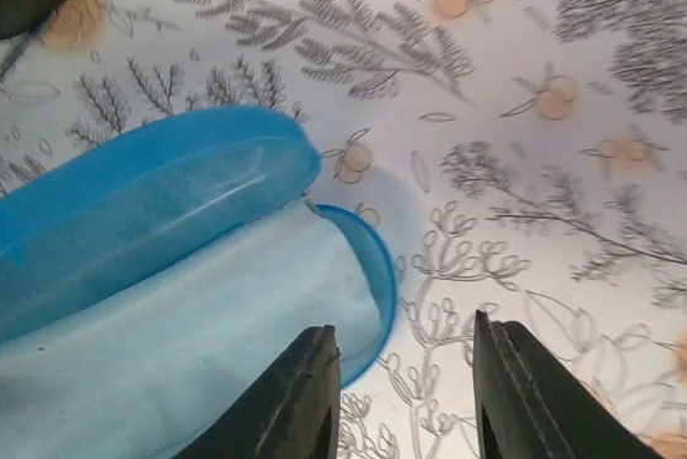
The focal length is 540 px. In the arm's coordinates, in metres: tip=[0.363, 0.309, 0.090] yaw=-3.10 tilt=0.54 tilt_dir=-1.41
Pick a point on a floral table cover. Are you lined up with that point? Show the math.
Floral table cover: pixel (591, 54)
Spot straight below the gripper: (438, 292)
Error right in the image: about 0.051 m
Error up in the image: about 0.076 m
Image right, in the arm's axes = (cos(yaw), sin(yaw)) = (cos(-3.10), sin(-3.10)) = (-0.999, -0.042)
Image up, in the arm's axes = (-sin(yaw), cos(yaw)) = (0.042, -0.999)
Move = error right * image right + error up * image up = 0.051 * (-0.999, -0.042) + 0.076 * (0.042, -0.999) = (-0.048, -0.078) m
New position = tip + move = (0.363, 0.309) + (-0.048, -0.078) = (0.315, 0.231) m
Length of the move = sqrt((-0.048)^2 + (-0.078)^2) = 0.092 m
Lined up (within 0.02 m)? 0.092 >= 0.02, so no
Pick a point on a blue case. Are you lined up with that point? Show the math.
Blue case: pixel (108, 197)
Spot straight below the gripper: (438, 292)
Error right in the image: about -0.064 m
Error up in the image: about 0.029 m
Image right, in the arm's axes = (cos(yaw), sin(yaw)) = (cos(-3.10), sin(-3.10)) = (-0.999, -0.042)
Image up, in the arm's axes = (-sin(yaw), cos(yaw)) = (0.042, -0.999)
Move = error right * image right + error up * image up = -0.064 * (-0.999, -0.042) + 0.029 * (0.042, -0.999) = (0.065, -0.026) m
New position = tip + move = (0.363, 0.309) + (0.065, -0.026) = (0.428, 0.283) m
Length of the move = sqrt(0.065^2 + (-0.026)^2) = 0.070 m
Lined up (within 0.02 m)? 0.070 >= 0.02, so no
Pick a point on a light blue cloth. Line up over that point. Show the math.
Light blue cloth: pixel (106, 387)
Spot straight below the gripper: (438, 292)
Error right in the image: about -0.107 m
Error up in the image: about -0.031 m
Image right, in the arm's axes = (cos(yaw), sin(yaw)) = (cos(-3.10), sin(-3.10)) = (-0.999, -0.042)
Image up, in the arm's axes = (-sin(yaw), cos(yaw)) = (0.042, -0.999)
Move = error right * image right + error up * image up = -0.107 * (-0.999, -0.042) + (-0.031) * (0.042, -0.999) = (0.106, 0.035) m
New position = tip + move = (0.363, 0.309) + (0.106, 0.035) = (0.469, 0.344) m
Length of the move = sqrt(0.106^2 + 0.035^2) = 0.112 m
Lined up already (within 0.02 m)? 0.112 >= 0.02, so no
